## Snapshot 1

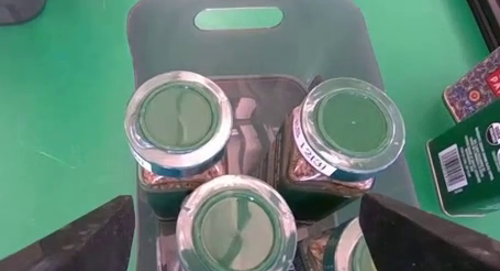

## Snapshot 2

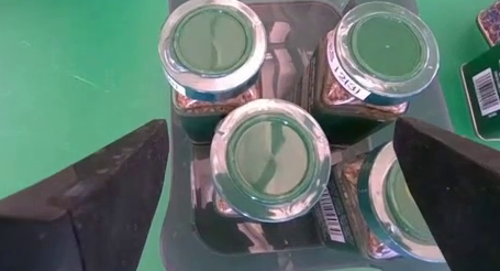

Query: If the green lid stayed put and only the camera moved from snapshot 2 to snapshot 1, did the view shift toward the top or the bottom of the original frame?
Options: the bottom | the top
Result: the top
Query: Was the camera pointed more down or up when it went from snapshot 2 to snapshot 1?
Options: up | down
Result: up
